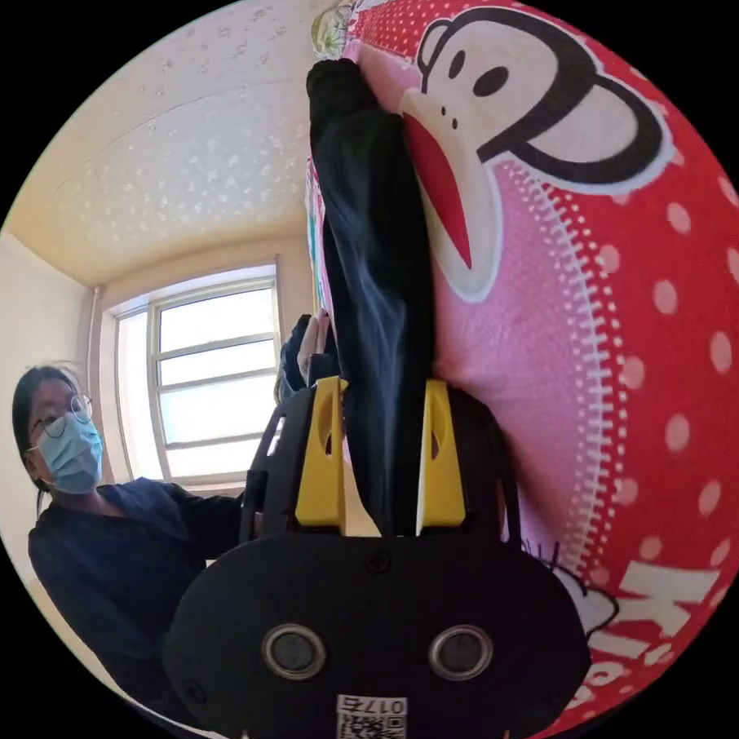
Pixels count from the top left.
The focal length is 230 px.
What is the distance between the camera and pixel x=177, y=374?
In this image, the depth of pixel x=177, y=374 is roughly 1.72m.

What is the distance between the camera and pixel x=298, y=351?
From where the picture was taken, pixel x=298, y=351 is about 0.71m away.

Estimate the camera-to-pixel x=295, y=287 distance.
Pixel x=295, y=287 is at a depth of 1.74m.

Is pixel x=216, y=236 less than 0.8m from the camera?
nope

